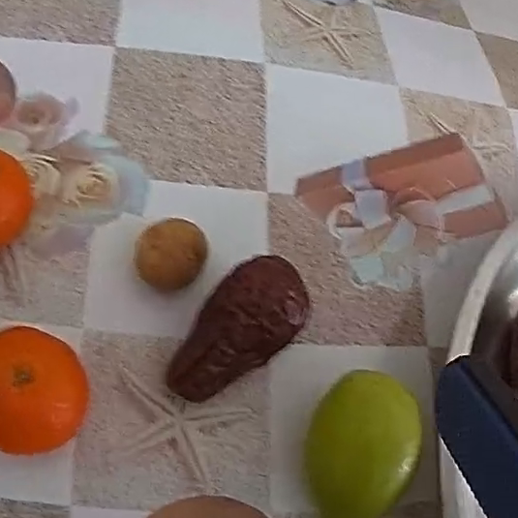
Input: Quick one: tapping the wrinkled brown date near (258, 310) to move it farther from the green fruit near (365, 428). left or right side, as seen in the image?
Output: Right.
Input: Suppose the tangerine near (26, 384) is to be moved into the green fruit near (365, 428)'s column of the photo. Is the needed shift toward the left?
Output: No.
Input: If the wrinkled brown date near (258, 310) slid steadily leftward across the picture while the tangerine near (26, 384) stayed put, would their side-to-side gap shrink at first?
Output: Yes.
